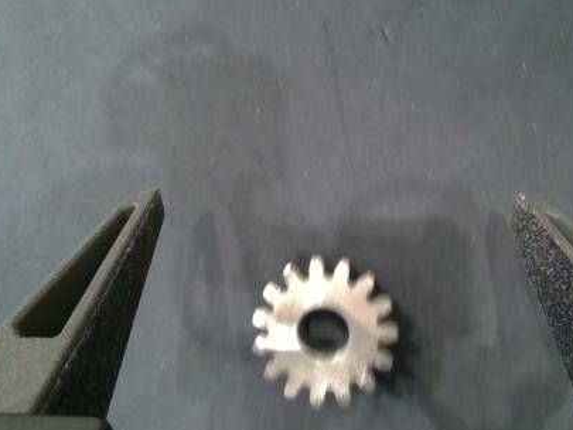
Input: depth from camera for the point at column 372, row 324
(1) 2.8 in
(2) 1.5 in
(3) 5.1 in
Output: 3
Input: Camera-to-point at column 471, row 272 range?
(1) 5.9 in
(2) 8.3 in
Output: 1
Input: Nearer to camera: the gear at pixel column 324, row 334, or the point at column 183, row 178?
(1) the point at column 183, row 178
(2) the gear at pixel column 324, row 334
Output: 2
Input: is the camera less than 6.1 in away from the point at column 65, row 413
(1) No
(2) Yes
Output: 2
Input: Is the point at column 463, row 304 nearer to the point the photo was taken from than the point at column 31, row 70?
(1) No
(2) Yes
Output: 2
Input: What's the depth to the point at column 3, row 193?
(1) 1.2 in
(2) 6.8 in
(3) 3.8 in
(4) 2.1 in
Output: 2
